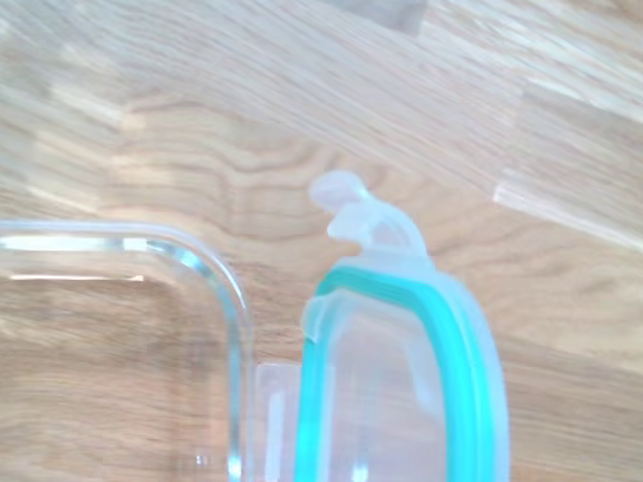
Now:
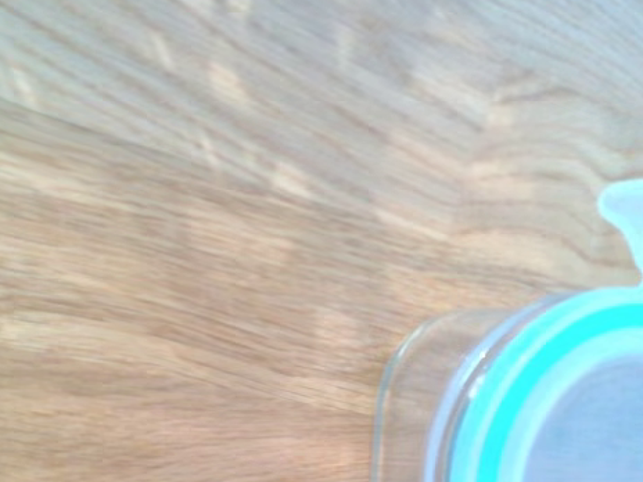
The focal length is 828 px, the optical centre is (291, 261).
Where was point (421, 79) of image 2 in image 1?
[60, 94]
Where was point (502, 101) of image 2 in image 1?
[133, 110]
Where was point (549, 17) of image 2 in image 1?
[170, 49]
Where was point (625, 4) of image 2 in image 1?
[241, 38]
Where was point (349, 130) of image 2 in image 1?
[1, 130]
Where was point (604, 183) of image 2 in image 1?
[238, 174]
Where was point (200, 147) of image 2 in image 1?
out of view
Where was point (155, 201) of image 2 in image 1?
out of view
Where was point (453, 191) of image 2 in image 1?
[96, 176]
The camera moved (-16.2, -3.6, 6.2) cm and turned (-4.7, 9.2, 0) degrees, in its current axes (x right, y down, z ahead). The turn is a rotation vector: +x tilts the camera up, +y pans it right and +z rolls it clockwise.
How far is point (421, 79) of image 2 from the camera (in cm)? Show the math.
Match in image 1: (60, 94)
Lens distortion: small
Corrected for the turn = (60, 94) rotated by (4.7, -9.2, 0) degrees = (-98, 9)
Shift in x = -98 - 421 = -519 px
Pixels from centre = -98 - 291 = -389 px
Depth = (focal length * move right - pixels from centre * move ahead) / shift = (828 * (-16.2) - (-389) * 6.2) / (-519) = (-13413.6 - (-2411.8)) / (-519) = -11001.8 / (-519) = 21.2 cm
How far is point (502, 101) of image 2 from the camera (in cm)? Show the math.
Match in image 1: (133, 110)
Lens distortion: small
Corrected for the turn = (133, 110) rotated by (4.7, -9.2, 0) degrees = (-15, 30)
Shift in x = -15 - 502 = -517 px
Pixels from centre = -15 - 291 = -306 px
Depth = (focal length * move right - pixels from centre * move ahead) / shift = (828 * (-16.2) - (-306) * 6.2) / (-517) = (-13413.6 - (-1897.2)) / (-517) = -11516.4 / (-517) = 22.3 cm
